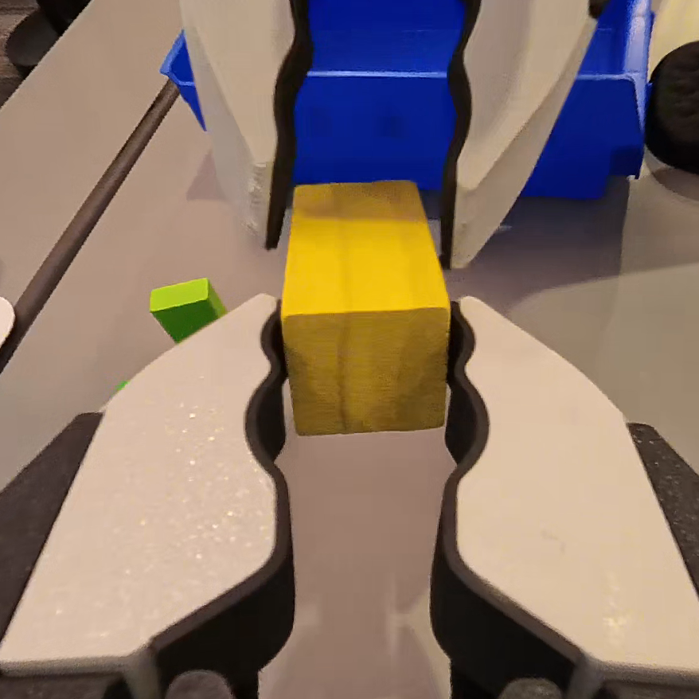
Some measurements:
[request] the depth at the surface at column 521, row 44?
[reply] About 12.3 centimetres from the camera.
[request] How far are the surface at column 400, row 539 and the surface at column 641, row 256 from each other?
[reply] 22.3 centimetres
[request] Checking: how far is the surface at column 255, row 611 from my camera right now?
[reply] That's 7.1 centimetres.
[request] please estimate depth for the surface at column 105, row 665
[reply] Close to 6.3 centimetres.
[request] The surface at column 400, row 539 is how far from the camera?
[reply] About 32.3 centimetres.
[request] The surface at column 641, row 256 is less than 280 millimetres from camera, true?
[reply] No
